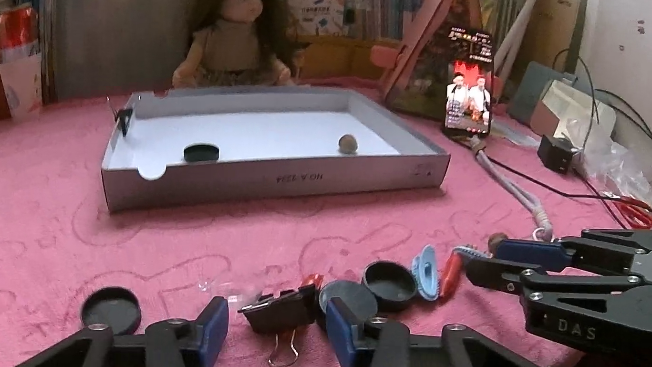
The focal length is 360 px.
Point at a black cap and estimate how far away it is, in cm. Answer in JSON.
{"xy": [201, 152], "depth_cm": 32.9}
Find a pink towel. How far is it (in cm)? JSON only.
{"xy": [44, 224], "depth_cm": 23.2}
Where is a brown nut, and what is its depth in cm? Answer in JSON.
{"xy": [346, 143], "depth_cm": 36.8}
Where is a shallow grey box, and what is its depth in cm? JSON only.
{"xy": [273, 183], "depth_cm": 27.3}
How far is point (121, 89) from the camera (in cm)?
53.4
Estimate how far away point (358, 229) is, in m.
0.260
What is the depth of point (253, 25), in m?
0.497
